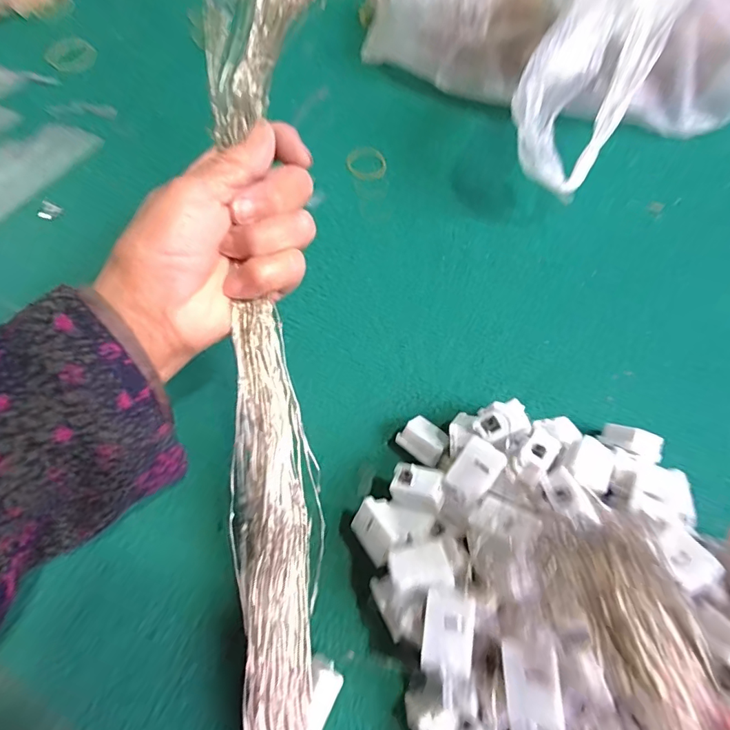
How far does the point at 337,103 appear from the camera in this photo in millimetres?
421

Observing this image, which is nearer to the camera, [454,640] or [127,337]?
[454,640]

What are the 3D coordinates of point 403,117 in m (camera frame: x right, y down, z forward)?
(0.033, -0.212, 0.411)

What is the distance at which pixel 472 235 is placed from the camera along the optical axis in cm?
35.1

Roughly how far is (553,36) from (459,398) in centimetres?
22.6

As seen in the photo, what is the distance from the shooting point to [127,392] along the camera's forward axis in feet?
0.692

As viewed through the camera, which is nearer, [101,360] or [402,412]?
[101,360]

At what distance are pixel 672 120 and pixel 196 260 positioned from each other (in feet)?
1.294

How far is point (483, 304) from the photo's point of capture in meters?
0.327

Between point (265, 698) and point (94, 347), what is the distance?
168 mm

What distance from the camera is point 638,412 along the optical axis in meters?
0.292

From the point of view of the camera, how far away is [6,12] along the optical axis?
1.576 ft

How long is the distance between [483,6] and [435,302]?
23.8cm

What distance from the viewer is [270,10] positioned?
252 mm

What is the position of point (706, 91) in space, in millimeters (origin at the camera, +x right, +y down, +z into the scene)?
(265, -212, 372)

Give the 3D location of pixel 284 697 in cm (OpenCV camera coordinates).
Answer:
(-3.5, 14.5, 20.8)

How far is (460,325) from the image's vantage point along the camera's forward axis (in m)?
0.321

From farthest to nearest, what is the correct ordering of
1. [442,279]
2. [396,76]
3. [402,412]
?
[396,76] > [442,279] > [402,412]

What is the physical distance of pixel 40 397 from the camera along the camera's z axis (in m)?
0.195

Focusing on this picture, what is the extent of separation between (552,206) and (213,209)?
259 mm

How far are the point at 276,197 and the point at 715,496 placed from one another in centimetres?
28.8

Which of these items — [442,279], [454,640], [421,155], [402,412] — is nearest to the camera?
[454,640]

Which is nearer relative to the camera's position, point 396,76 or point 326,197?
point 326,197
